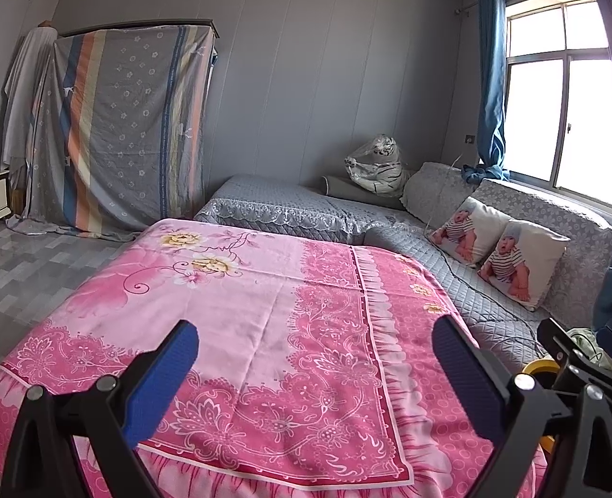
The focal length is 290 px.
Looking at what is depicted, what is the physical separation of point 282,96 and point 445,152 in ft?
5.43

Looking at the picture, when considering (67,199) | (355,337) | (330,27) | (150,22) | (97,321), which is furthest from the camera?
(330,27)

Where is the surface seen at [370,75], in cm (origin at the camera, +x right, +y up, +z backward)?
(58.3, 157.3, -228.1)

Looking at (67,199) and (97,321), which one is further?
(67,199)

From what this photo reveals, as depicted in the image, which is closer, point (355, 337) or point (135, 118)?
point (355, 337)

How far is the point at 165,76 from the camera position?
5.294 ft

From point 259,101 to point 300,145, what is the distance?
1.775 feet

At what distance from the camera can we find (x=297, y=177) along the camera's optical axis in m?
2.55

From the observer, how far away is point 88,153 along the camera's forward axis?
1.70 metres

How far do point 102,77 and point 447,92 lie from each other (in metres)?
3.11

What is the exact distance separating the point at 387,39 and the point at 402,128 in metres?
0.91

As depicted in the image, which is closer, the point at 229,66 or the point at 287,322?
the point at 287,322

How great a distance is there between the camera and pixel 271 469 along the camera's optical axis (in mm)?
211

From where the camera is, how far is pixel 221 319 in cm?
42.8

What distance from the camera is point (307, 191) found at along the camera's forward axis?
2296 mm

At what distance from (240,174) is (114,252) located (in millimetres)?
1254

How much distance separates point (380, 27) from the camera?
2.10 meters

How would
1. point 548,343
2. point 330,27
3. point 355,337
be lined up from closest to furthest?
point 548,343 → point 355,337 → point 330,27

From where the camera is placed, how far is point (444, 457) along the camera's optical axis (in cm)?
22.3

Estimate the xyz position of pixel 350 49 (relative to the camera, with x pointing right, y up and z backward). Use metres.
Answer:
(0.384, 1.784, -2.169)

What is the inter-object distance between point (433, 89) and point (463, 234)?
5.966ft

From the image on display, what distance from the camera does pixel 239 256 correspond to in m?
0.63

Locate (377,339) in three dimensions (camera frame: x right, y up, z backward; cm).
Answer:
(11.3, -14.6, -44.6)
